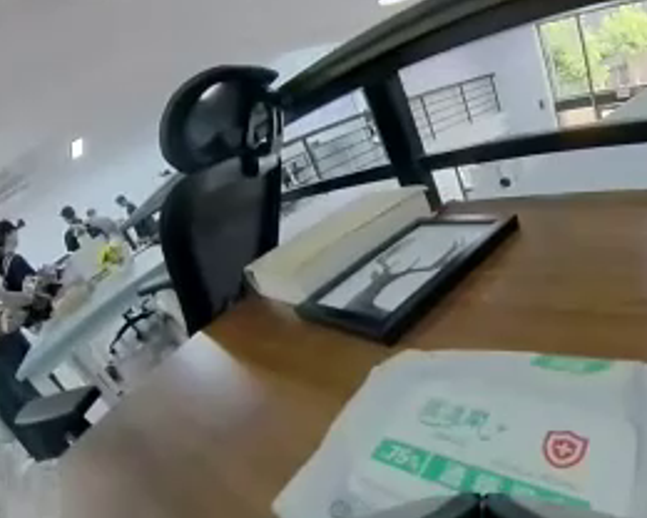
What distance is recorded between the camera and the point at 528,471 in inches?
3.70

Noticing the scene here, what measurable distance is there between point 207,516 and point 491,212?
411 mm

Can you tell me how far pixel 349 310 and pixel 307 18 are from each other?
5696 mm

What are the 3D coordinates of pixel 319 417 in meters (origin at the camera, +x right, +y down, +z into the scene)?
(-0.007, 0.102, 0.244)

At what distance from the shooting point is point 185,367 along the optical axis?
455 millimetres

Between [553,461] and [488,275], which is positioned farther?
[488,275]

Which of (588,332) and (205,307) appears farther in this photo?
(205,307)

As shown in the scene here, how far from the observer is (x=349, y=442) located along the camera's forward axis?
150 millimetres

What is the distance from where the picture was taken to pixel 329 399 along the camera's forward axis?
0.840 ft

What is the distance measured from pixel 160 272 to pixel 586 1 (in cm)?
146.6

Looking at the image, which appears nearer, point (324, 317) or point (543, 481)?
point (543, 481)

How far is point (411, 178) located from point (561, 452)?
621 millimetres

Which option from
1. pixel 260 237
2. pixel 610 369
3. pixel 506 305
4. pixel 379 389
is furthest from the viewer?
pixel 260 237

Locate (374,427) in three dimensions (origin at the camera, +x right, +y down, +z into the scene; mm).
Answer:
(17, 68, 146)

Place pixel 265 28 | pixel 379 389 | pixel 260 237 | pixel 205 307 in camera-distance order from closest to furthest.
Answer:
pixel 379 389 < pixel 205 307 < pixel 260 237 < pixel 265 28

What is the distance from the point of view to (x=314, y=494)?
151mm

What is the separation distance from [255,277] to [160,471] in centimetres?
27.5

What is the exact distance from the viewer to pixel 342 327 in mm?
332

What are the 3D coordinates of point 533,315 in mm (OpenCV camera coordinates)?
(135, 36, 219)

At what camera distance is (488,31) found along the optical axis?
0.43 m

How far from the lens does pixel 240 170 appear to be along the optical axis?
693 mm

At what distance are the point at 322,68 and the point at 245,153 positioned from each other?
205mm

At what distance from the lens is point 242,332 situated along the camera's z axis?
1.507ft
